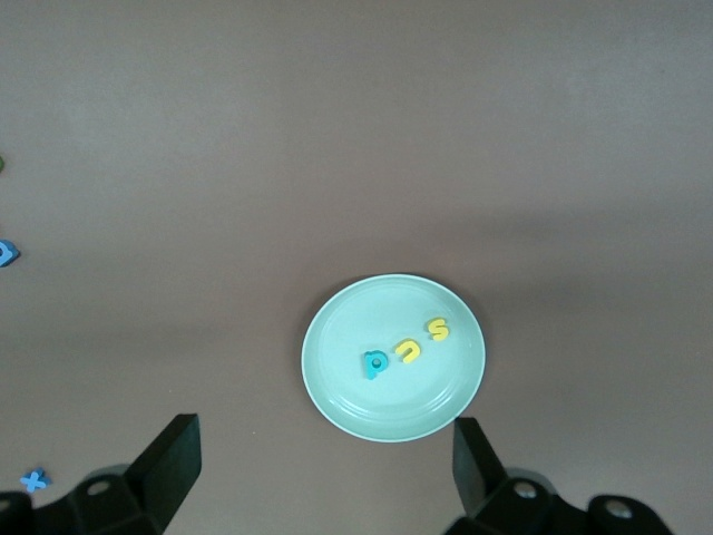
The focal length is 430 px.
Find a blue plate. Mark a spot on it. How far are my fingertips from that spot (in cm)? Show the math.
Where the fingertips would meet: at (330, 426), depth ≈ 16.4 cm
Blue plate: at (387, 320), depth ≈ 47.2 cm
Forward = object depth - fingertip depth = 47.2 - 16.4 = 30.8 cm
Right of the fingertips ≈ 4.1 cm
Down from the fingertips ≈ -0.4 cm
Straight-line distance = sqrt(forward^2 + right^2 + down^2) = sqrt(30.8^2 + 4.1^2 + (-0.4)^2) = 31.1 cm
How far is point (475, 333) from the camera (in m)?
0.462
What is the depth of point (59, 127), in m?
0.420
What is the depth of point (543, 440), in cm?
52.1
